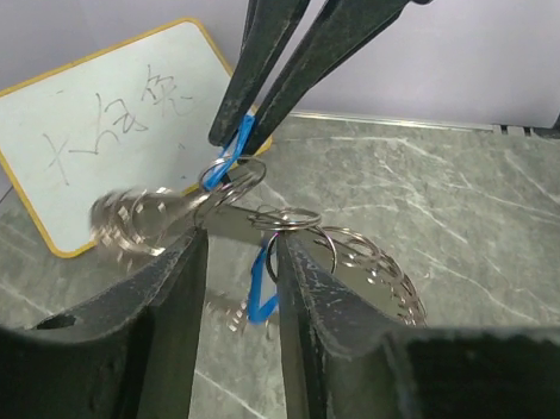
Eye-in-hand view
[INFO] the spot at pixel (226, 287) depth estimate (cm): 50
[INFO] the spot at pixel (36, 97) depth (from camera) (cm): 53
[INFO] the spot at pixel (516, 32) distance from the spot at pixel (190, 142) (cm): 43
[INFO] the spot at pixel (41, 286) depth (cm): 51
